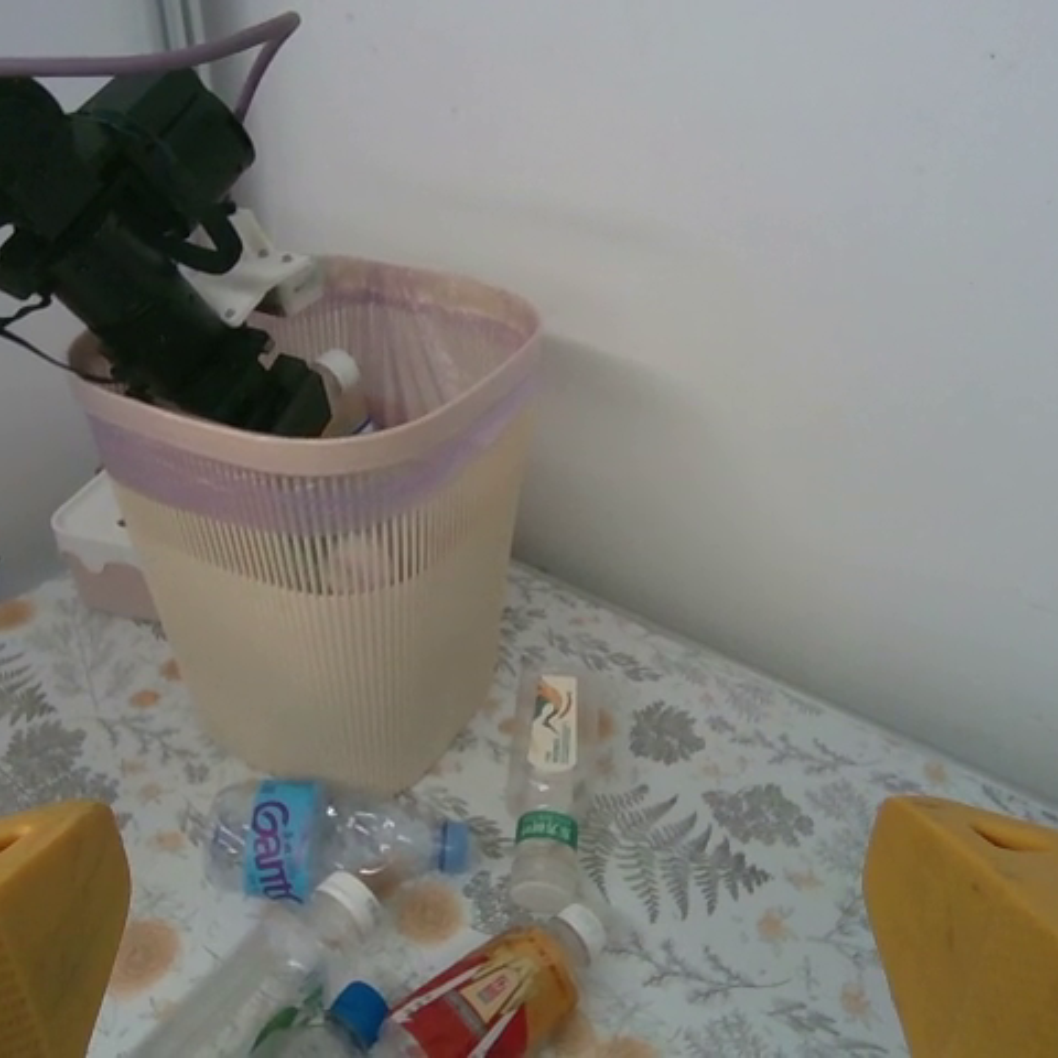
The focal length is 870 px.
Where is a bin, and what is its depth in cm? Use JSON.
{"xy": [329, 574], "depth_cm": 46.5}
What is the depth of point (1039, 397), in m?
0.554
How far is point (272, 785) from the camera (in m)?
0.547
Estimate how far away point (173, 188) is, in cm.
41.8
